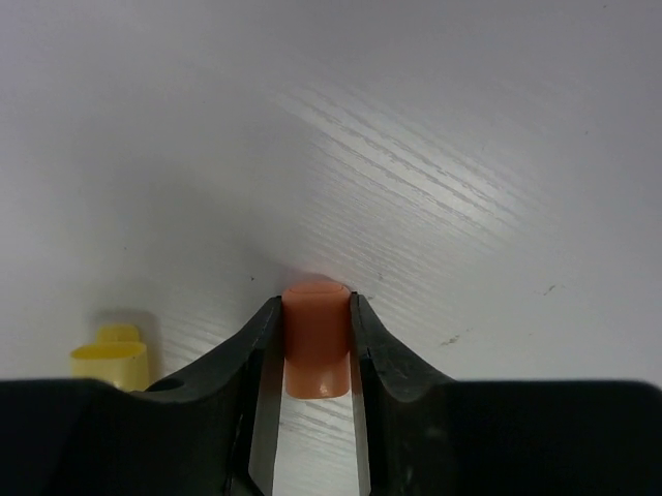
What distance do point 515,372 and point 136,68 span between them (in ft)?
0.585

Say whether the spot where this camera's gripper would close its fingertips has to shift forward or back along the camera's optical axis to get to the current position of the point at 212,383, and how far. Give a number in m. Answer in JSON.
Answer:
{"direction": "back", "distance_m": 0.077}

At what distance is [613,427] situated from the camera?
3.2 centimetres

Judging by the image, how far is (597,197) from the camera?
0.505 ft

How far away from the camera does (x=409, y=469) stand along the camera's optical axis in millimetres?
51

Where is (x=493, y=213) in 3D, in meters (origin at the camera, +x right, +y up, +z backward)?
(0.059, 0.014, -0.150)

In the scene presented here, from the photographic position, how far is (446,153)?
0.143 metres

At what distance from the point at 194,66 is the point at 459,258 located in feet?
0.368

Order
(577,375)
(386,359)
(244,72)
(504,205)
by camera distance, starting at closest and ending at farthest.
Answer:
(386,359), (244,72), (504,205), (577,375)

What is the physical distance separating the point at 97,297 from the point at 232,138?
72mm

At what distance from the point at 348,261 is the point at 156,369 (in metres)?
0.080

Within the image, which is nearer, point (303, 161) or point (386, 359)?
point (386, 359)

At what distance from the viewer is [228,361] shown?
87mm

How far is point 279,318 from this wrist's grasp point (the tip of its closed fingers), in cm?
2.9

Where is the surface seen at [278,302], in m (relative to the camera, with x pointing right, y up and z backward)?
(-0.018, -0.017, -0.135)

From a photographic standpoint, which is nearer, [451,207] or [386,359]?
[386,359]

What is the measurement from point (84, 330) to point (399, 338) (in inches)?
4.51

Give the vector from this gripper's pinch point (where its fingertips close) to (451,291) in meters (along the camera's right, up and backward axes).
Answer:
(0.050, 0.004, -0.007)

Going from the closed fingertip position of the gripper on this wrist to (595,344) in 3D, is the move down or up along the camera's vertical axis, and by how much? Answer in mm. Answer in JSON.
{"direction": "down", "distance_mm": 20}

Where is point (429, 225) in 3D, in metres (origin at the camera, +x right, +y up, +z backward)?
(0.035, 0.009, -0.149)

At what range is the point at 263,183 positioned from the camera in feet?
0.454

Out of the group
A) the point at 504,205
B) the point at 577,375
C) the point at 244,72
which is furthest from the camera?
the point at 577,375

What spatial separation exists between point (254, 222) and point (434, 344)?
0.084 meters

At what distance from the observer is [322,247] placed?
14.6cm

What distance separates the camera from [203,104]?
13.0 cm

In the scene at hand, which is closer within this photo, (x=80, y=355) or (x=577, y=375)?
(x=80, y=355)

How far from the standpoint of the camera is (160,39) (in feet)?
0.409
